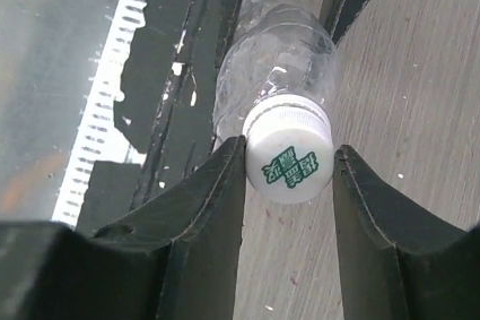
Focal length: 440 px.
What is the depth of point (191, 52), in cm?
43.5
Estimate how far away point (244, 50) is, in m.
0.221
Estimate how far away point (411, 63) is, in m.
0.456
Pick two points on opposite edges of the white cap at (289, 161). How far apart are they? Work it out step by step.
Physical span ≈ 3.8 cm
Edges: (284, 95), (293, 202)
Span in pixels = √((293 - 284)² + (202 - 95)²) = 107 px
